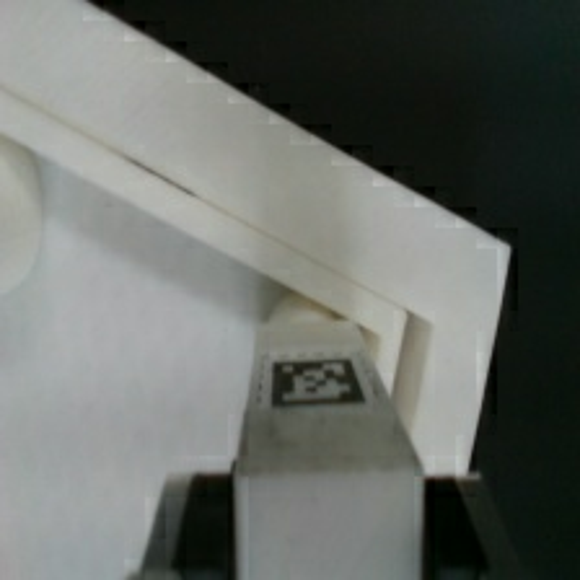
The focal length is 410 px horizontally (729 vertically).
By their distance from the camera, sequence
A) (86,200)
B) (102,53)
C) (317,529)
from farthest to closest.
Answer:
(86,200) → (102,53) → (317,529)

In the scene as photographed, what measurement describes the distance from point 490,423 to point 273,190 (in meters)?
0.103

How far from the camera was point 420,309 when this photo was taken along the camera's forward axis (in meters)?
0.128

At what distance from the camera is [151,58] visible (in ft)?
0.388

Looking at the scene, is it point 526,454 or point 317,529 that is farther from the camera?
point 526,454

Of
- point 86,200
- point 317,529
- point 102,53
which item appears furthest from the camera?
point 86,200

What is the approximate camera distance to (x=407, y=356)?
0.134 metres

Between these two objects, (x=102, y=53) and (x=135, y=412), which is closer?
(x=102, y=53)

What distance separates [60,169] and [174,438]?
67 millimetres

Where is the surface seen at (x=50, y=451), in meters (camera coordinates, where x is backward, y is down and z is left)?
(-0.154, 0.035, 0.092)

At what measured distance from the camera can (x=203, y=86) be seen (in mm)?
119

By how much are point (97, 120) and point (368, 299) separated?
8.6cm

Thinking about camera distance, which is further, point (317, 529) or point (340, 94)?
point (340, 94)

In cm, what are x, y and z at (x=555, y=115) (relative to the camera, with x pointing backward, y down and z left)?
(-15.2, -3.5, -9.7)

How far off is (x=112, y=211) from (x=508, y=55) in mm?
146

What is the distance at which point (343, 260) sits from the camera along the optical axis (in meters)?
0.126

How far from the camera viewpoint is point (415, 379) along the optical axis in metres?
0.132

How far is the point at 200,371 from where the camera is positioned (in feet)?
0.504

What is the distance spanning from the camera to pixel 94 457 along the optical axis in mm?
155

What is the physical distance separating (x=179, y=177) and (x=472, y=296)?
9.2cm

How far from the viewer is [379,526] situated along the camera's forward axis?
6.5 centimetres

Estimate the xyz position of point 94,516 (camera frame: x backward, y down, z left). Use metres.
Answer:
(-0.157, 0.050, 0.076)

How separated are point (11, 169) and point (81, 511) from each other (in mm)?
75
